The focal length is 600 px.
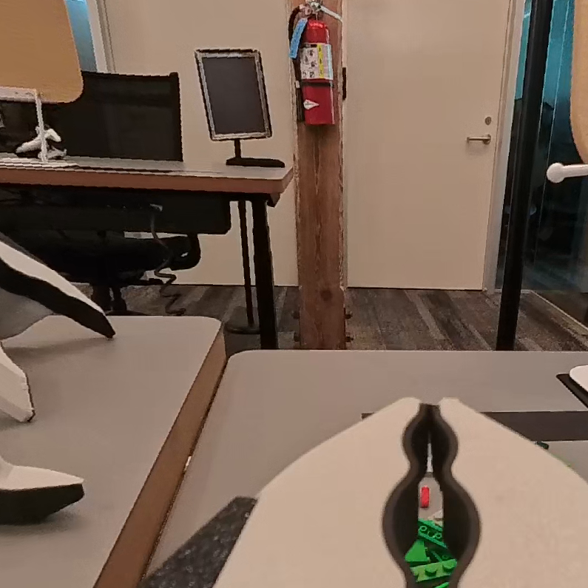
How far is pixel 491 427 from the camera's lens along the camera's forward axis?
0.11m

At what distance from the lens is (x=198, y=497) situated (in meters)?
0.31

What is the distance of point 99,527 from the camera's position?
0.23 m

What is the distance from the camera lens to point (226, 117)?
2863mm
